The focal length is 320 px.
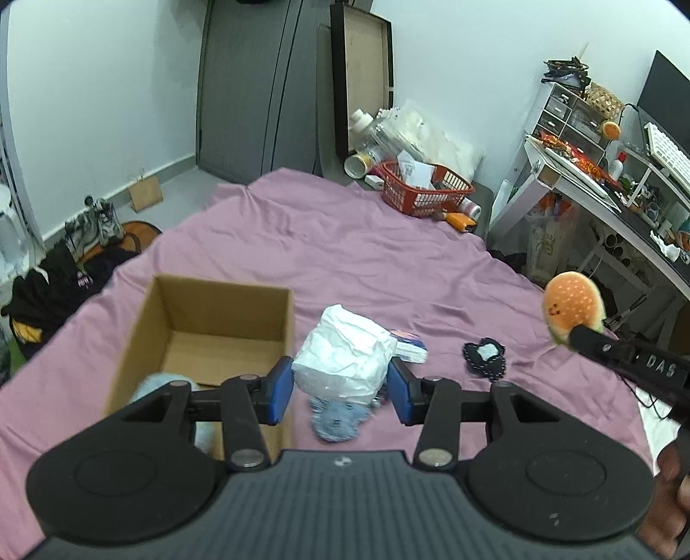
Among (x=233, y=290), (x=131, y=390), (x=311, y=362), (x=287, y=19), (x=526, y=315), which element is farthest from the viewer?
(x=287, y=19)

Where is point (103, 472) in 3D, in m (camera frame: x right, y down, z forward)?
(-0.049, 0.038, 0.044)

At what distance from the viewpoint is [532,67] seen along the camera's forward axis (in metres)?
0.654

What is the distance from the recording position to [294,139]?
119.2 cm

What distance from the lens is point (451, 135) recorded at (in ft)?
2.976

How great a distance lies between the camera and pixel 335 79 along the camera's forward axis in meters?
0.646

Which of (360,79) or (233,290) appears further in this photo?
(360,79)

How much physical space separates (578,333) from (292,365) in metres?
0.194

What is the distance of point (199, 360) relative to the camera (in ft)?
1.100

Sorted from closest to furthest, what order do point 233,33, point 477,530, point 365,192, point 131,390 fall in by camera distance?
point 477,530, point 131,390, point 365,192, point 233,33

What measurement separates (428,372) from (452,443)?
0.338 metres

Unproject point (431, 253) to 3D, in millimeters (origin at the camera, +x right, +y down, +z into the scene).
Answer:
(161, -60, 557)

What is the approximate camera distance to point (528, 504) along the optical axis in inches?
1.60

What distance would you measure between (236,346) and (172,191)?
1.272 metres

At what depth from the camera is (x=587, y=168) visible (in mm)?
618

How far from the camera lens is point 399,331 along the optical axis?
39.5 centimetres

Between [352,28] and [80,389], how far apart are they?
92.2 cm

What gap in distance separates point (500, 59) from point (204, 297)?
3.287 ft

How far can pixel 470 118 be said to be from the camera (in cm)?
85.8

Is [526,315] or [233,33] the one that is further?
[233,33]

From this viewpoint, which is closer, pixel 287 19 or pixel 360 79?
pixel 360 79

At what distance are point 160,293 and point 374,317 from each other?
0.878ft

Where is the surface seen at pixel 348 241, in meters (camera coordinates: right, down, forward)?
(0.012, -0.076, 0.530)
